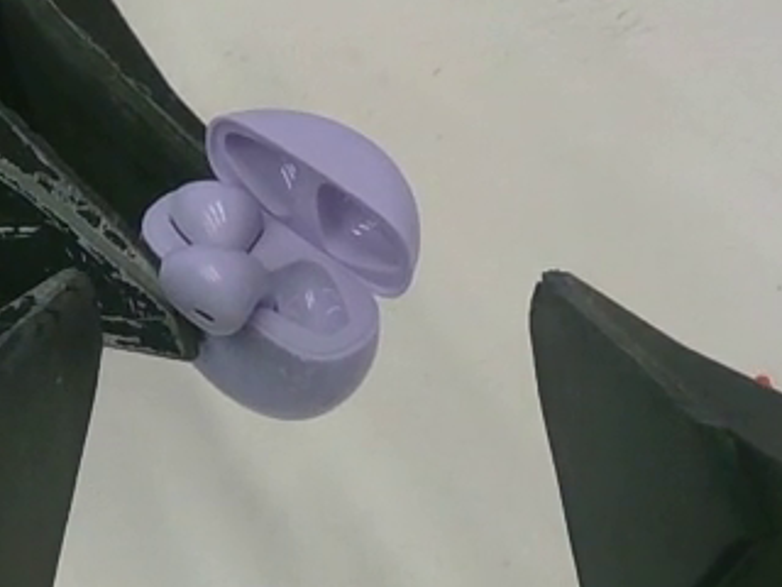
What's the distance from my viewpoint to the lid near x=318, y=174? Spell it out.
six inches

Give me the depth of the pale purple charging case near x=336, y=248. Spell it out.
seven inches

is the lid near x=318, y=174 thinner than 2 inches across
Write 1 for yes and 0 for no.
1

